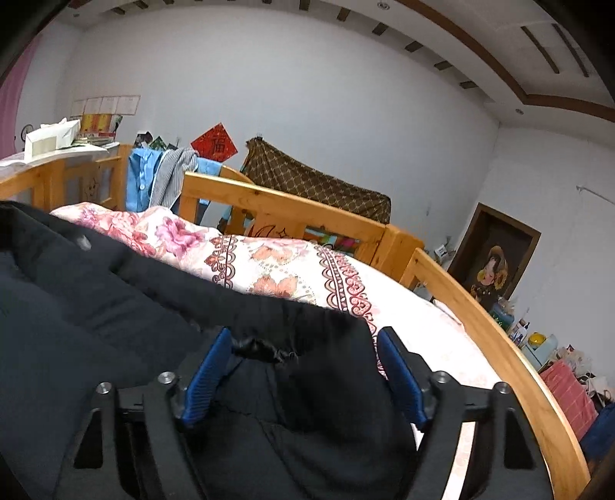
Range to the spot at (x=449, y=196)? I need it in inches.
87 inches
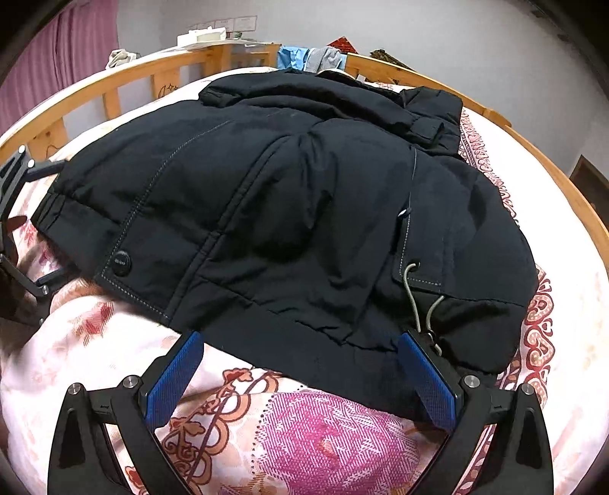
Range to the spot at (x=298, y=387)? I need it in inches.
5 inches
